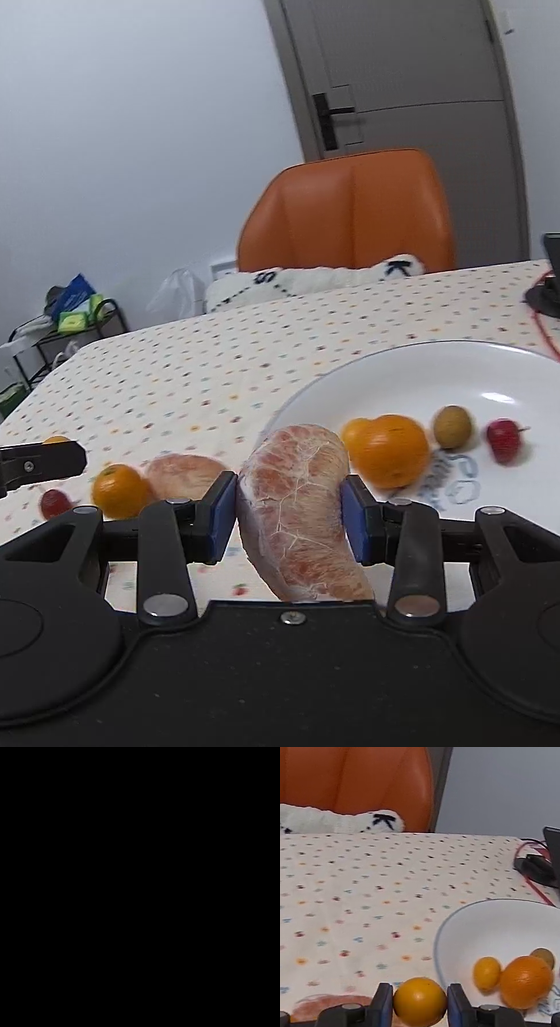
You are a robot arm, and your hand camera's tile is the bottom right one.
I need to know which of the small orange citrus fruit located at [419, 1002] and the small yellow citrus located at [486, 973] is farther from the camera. The small yellow citrus.
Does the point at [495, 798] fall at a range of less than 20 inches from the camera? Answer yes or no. No.
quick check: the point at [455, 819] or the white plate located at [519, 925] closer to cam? The white plate located at [519, 925].
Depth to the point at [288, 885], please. Approx. 36.1 centimeters.
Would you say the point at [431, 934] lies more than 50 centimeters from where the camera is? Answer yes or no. No.
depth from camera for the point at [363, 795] Approx. 78.8 centimeters.
